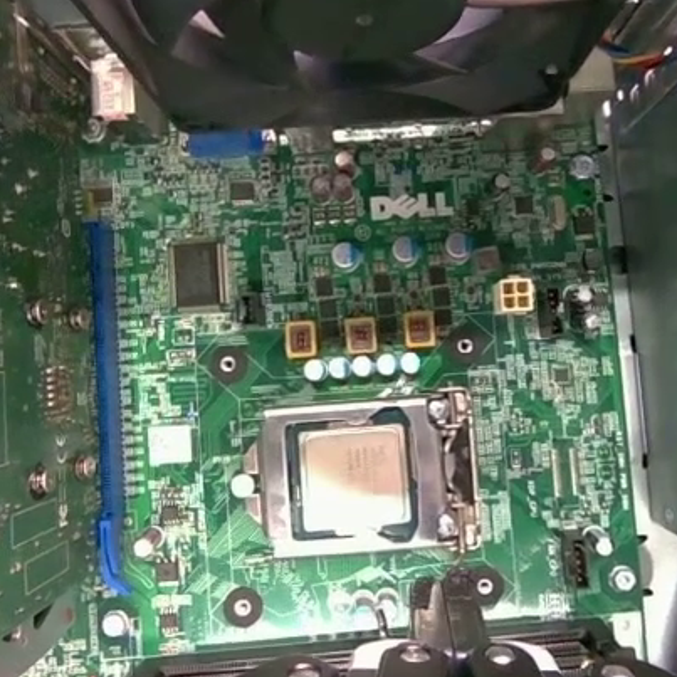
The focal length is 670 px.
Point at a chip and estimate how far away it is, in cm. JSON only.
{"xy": [200, 261], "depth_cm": 21.0}
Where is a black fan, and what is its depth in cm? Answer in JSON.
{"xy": [390, 39], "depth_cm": 12.7}
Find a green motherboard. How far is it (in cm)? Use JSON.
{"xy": [328, 350], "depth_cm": 21.0}
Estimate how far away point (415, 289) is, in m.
0.214
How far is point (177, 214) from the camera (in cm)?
21.3
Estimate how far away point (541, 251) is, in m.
0.216
